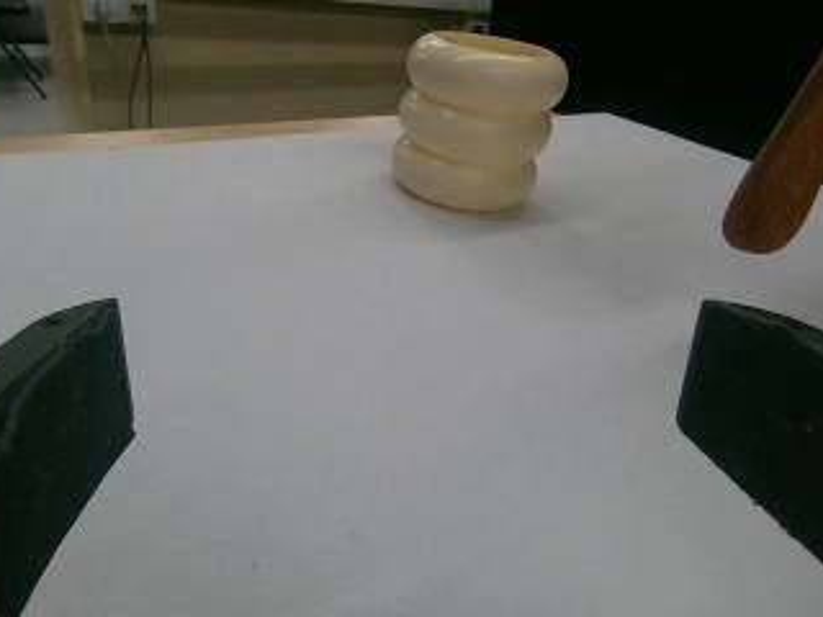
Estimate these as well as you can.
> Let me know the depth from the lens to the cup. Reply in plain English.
That's 346mm.
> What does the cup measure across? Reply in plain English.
Probably around 98mm.
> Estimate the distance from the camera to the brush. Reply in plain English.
234mm.
